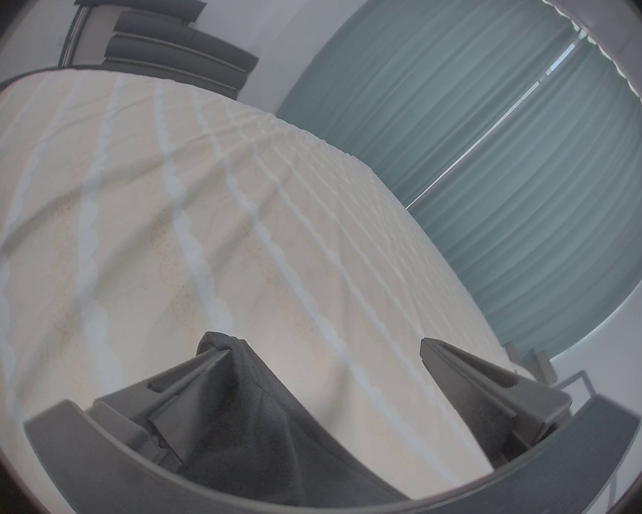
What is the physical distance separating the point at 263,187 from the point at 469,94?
5.122 feet

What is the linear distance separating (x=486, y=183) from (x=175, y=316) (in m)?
1.498

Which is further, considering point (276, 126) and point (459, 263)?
point (459, 263)

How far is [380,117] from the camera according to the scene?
1.206 metres

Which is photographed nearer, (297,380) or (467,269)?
(297,380)

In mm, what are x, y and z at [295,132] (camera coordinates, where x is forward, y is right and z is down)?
(518, -82, -377)

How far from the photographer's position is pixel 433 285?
0.469m

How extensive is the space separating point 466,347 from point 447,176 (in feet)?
3.719

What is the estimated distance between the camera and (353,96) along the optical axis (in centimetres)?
127.2

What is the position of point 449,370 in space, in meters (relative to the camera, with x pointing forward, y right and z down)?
(0.062, 0.051, 0.047)

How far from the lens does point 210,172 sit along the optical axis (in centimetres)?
18.9

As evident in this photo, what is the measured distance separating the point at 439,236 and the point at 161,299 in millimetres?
1431

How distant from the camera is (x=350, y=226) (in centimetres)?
33.9

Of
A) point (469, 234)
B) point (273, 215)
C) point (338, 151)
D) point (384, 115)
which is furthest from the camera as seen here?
point (384, 115)

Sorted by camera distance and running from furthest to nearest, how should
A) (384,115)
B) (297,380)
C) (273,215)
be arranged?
(384,115)
(273,215)
(297,380)

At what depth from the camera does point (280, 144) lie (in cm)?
37.2

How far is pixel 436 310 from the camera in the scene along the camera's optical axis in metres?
0.378

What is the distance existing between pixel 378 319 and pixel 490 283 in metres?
1.353

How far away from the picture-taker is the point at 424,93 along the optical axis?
97.5cm

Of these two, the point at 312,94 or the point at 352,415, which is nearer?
the point at 352,415

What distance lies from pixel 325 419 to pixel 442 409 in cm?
20.1

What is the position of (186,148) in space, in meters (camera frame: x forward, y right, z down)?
(0.182, -0.163, -0.128)

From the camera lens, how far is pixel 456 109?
2.923ft
